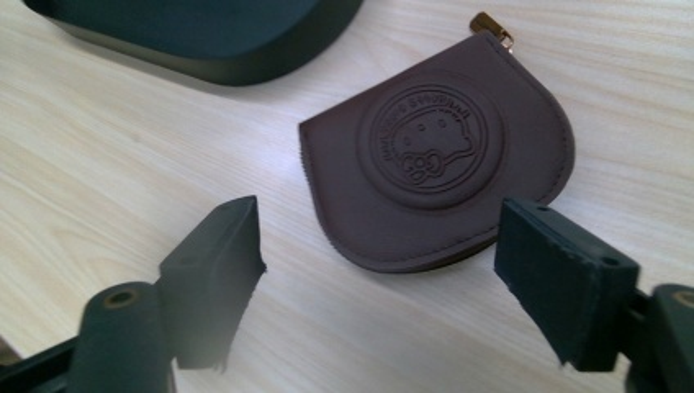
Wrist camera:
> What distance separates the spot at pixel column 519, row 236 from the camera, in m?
0.087 m
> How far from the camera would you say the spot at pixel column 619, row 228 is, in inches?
5.6 in
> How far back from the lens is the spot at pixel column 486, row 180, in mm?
137 mm
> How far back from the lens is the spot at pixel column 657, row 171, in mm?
144 mm
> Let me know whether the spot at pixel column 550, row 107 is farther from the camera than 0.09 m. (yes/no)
yes
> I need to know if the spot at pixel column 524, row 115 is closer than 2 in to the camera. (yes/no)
no
